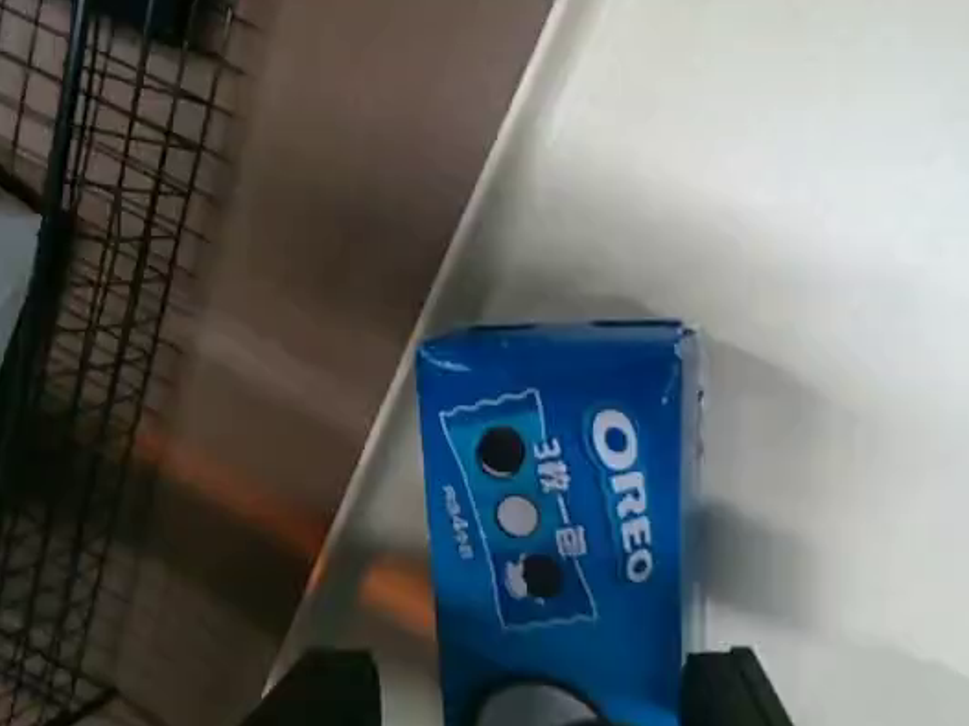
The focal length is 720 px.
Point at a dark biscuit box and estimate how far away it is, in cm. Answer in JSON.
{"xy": [557, 426], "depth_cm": 15.2}
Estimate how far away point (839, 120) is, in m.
0.177
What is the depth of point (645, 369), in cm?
14.6
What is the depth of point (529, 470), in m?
0.156
